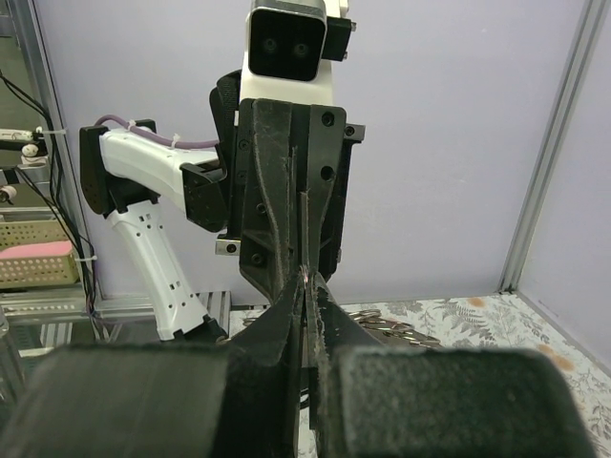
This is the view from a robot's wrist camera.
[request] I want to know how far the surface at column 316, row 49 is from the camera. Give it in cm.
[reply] 21.1
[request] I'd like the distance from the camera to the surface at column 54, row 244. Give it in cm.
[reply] 92.7
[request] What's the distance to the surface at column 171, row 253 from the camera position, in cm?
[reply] 53.8
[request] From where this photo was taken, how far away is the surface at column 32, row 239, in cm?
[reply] 102.0
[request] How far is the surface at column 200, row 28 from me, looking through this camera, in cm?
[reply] 64.1
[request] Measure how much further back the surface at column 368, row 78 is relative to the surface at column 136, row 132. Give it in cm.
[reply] 27.7
